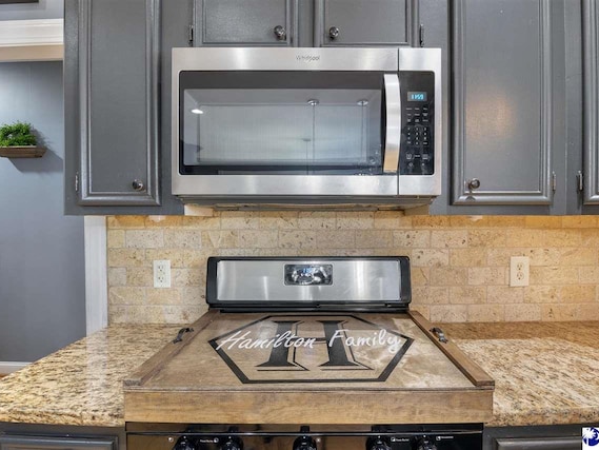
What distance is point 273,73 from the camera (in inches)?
45.6

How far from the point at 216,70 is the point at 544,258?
4.79ft

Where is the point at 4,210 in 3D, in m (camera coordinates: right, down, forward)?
(-2.52, -0.13, 3.34)

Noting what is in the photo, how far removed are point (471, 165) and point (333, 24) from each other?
2.07 ft

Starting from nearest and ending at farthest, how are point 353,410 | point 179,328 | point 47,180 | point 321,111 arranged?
point 353,410 < point 321,111 < point 179,328 < point 47,180

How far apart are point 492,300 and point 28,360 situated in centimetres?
370

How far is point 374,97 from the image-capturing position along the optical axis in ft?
3.74

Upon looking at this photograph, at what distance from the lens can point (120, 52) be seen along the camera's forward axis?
1242mm

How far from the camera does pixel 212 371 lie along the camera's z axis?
0.96 metres

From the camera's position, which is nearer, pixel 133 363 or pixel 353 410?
pixel 353 410

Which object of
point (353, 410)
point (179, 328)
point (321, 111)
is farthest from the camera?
point (179, 328)

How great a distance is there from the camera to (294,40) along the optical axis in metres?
1.22

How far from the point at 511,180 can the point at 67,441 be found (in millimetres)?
1442

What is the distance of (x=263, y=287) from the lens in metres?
1.45

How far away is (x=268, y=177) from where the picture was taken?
116cm

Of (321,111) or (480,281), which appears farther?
(480,281)

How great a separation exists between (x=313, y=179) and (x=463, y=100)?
21.9 inches

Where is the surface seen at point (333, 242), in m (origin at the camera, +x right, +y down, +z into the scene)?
(0.14, 0.07, 1.57)

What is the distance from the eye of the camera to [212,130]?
116cm

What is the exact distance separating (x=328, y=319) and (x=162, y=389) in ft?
2.10

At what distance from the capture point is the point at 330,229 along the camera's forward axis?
5.14ft

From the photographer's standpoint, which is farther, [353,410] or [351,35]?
[351,35]

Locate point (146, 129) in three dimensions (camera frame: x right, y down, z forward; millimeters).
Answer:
(-488, -307, 1240)
